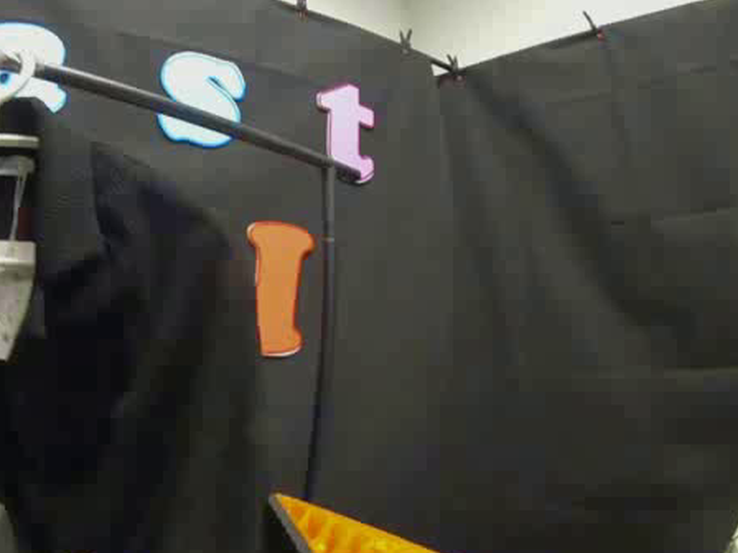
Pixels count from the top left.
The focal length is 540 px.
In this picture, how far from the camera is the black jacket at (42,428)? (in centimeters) ~30.4 cm.
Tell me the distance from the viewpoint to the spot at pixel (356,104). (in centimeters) ~130.6 cm.
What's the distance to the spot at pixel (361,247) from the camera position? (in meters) ~1.275 m.
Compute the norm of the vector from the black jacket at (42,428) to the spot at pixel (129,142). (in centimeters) ~77.1 cm.
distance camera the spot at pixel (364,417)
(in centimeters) ~127.3 cm.
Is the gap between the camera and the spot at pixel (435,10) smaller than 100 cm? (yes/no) No.
